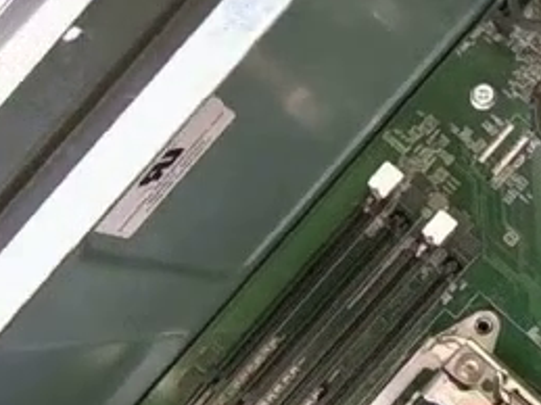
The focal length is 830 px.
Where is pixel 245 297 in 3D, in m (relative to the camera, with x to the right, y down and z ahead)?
(-0.007, 0.029, 0.256)

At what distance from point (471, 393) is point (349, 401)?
0.04m

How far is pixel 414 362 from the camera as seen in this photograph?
24.2 cm

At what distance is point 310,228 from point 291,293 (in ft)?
0.07

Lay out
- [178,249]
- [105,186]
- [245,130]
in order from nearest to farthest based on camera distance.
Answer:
[105,186]
[245,130]
[178,249]

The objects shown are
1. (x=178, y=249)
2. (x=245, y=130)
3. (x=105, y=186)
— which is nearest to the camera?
(x=105, y=186)

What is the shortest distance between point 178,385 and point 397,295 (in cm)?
7.2

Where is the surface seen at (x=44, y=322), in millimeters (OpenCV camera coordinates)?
(-40, 22, 156)

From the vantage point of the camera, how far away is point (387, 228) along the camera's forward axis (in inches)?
9.58

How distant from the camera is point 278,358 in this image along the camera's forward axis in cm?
24.9

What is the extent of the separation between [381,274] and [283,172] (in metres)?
0.05

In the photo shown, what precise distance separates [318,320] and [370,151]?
0.176 ft

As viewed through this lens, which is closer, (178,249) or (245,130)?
(245,130)

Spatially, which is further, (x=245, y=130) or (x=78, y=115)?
(x=245, y=130)

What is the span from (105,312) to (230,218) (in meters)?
0.04

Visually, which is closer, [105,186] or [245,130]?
[105,186]

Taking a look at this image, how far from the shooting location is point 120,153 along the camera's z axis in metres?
0.11

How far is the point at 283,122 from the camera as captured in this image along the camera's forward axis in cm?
18.3

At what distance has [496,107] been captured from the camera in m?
0.25

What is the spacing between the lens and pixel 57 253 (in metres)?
0.11

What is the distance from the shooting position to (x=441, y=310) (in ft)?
0.80

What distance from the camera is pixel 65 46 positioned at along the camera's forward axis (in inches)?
4.39

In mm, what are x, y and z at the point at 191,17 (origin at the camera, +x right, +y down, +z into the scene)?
(-9, -23, 111)
